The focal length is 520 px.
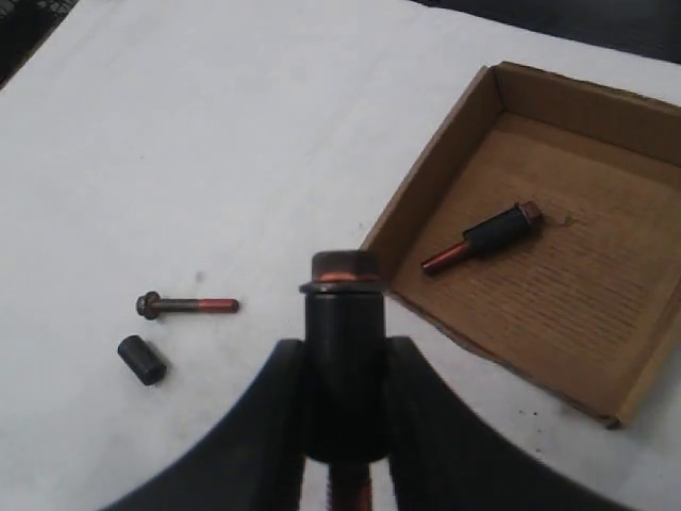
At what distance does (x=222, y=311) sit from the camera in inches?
14.25

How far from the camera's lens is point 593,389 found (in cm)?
26.9

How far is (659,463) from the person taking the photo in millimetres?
249

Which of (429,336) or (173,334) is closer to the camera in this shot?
(429,336)

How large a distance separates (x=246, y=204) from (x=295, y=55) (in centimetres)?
14.3

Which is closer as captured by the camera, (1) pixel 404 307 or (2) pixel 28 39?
(1) pixel 404 307

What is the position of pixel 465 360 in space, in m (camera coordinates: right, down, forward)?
(0.071, 0.073, 0.298)

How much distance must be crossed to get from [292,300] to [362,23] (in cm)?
24.1

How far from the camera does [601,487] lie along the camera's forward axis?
253 millimetres

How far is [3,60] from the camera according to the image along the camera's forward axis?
1.713 meters

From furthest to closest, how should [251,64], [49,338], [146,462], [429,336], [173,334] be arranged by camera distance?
[251,64], [49,338], [173,334], [146,462], [429,336]

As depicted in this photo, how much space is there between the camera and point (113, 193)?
1.495 feet

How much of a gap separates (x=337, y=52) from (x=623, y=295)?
282 millimetres

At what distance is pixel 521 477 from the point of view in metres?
0.066

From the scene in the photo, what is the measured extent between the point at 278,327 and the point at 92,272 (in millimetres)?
181

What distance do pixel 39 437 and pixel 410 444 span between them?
387 mm

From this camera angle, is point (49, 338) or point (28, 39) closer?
point (49, 338)

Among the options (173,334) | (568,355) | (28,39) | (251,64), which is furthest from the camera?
(28,39)

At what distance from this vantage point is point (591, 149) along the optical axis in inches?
12.66

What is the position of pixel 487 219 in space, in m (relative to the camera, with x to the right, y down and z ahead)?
(0.092, -0.008, 0.326)

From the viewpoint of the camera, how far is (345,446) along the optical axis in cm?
10.5

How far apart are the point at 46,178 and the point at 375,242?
1.177ft

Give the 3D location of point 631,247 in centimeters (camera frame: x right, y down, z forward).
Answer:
(16.1, 0.8, 29.0)
